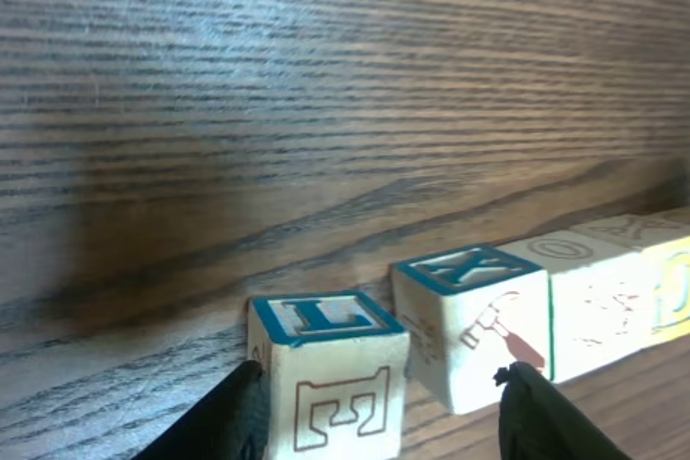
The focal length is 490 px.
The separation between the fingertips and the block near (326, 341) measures 0.5 in.
